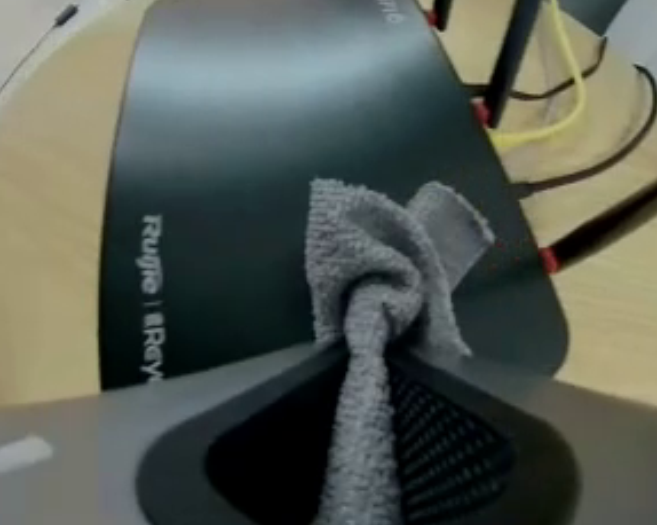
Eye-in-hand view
(1) What is the true 3D distance from the grey cloth @ (388, 262) to the spot at pixel (140, 108)? Roughly is fine. Don't use digits.
Solution: Thirteen centimetres.
(2) quick q: the black router @ (255, 136) farther from cam than the grey cloth @ (388, 262)? Yes or no?
Solution: Yes.
(3) Which lies at the greater depth: the spot at pixel (154, 308) or the spot at pixel (250, 397)?
Solution: The spot at pixel (154, 308).
(4) From the camera, how far is the spot at pixel (479, 285)? Roughly is fine. Don't use digits.
Solution: Twelve centimetres.
(5) Tell me the distance between the camera and the spot at pixel (140, 108). Roughly is fine. Don't use digits.
Solution: Fourteen centimetres.
(6) The spot at pixel (241, 37) is how far from the camera? Roughly is fine. Don't use digits.
Solution: Fifteen centimetres.
